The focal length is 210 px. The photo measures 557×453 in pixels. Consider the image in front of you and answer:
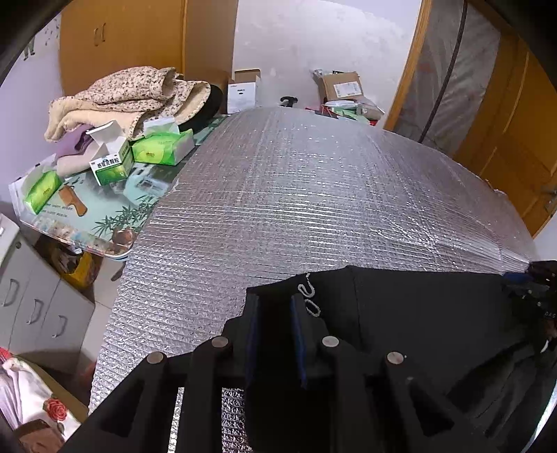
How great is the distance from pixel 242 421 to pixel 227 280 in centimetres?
9.2

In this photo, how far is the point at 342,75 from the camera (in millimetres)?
791

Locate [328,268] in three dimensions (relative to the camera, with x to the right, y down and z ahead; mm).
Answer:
(38, 18, 153)

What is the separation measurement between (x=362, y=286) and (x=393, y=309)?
1.09 inches

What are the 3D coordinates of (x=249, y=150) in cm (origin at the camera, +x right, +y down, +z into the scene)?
(-3.4, -11.9, 25.1)

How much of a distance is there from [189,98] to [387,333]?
62.0 cm

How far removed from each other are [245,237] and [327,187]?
10.5 centimetres

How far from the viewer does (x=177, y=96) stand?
1.349 ft

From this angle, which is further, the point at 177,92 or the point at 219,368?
the point at 177,92

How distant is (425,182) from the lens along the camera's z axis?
0.853 ft

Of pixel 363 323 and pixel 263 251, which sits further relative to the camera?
pixel 263 251

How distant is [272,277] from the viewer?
145 millimetres

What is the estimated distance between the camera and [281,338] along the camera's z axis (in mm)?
111

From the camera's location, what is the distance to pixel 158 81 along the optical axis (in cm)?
32.6

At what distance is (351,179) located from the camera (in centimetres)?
22.6

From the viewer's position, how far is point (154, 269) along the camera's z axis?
0.463ft

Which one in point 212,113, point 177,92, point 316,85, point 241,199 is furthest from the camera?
point 316,85

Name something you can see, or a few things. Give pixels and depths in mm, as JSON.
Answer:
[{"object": "silver quilted foil mat", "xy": [313, 195], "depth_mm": 201}]
